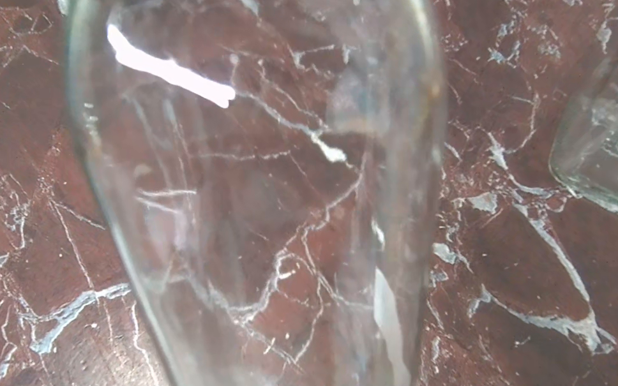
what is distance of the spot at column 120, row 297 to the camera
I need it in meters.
0.224
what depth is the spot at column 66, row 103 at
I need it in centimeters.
25.8
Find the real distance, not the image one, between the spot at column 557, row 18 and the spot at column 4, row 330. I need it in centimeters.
33.4
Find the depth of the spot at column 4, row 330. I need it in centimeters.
22.6
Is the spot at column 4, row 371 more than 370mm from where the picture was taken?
No.
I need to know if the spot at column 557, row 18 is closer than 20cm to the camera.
No.
